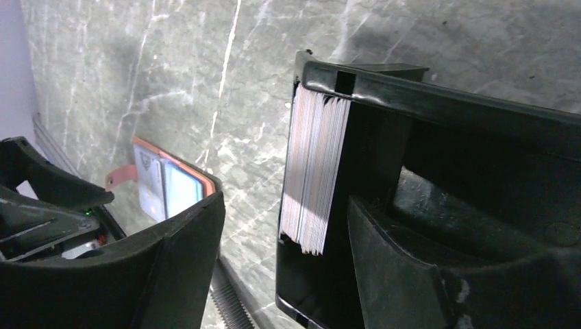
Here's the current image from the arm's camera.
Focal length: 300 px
Lateral offset, tool tip to the black box near (446, 116)? Use a full sentence. Answer: The horizontal offset in the image from the tool tip to the black box near (446, 116) is 48 mm to the right.
